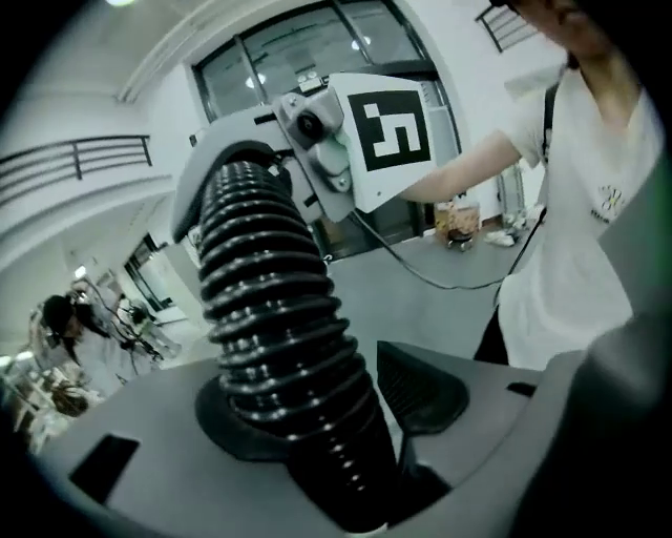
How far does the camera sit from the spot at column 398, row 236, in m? 2.642
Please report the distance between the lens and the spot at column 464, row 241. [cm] 175.5
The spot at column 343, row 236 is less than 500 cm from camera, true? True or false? True.
